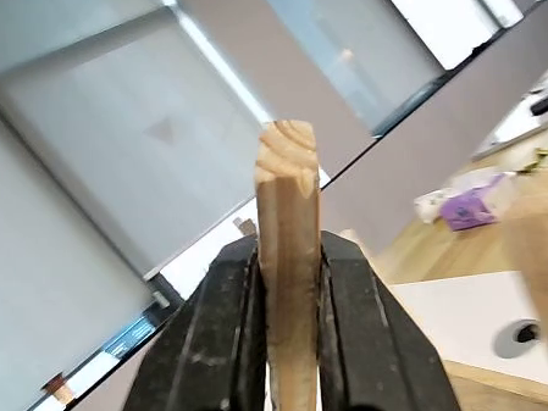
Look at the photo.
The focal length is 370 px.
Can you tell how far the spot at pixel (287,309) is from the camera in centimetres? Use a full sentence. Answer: Judging by eye, the spot at pixel (287,309) is 8.0 cm from the camera.
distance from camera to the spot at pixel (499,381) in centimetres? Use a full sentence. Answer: The depth of the spot at pixel (499,381) is 18.8 cm.
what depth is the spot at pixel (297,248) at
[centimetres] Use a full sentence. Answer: The spot at pixel (297,248) appears at a camera distance of 7.6 cm.
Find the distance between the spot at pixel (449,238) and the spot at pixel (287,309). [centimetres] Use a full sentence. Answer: The segment joining the spot at pixel (449,238) and the spot at pixel (287,309) has a length of 82.9 cm.
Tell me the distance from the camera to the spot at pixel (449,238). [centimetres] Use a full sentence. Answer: From the lens, the spot at pixel (449,238) is about 81.2 cm away.
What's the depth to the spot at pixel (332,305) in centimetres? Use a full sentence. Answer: Measured from the camera, the spot at pixel (332,305) is 6.7 cm away.
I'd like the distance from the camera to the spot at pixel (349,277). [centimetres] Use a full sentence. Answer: The z-distance from the camera to the spot at pixel (349,277) is 7.4 cm.
